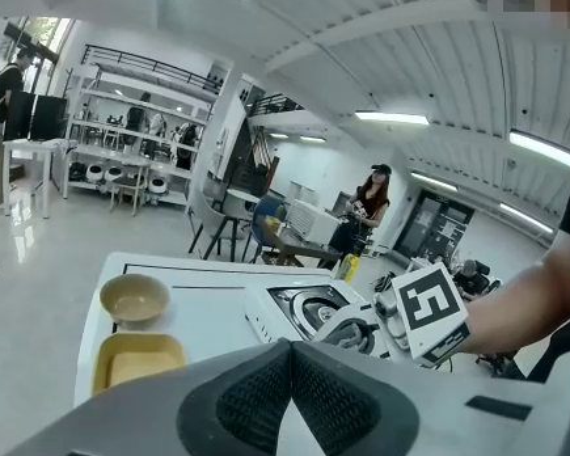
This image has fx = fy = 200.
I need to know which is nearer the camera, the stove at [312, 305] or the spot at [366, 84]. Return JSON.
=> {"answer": "stove at [312, 305]"}
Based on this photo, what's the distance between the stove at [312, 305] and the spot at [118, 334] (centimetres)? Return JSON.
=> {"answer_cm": 37.6}
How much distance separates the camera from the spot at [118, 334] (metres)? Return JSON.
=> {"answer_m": 0.205}
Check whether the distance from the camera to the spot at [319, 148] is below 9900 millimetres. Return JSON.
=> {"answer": true}
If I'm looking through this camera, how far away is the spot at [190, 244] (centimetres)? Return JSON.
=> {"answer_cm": 225.8}
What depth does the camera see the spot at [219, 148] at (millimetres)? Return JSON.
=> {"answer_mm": 5982}
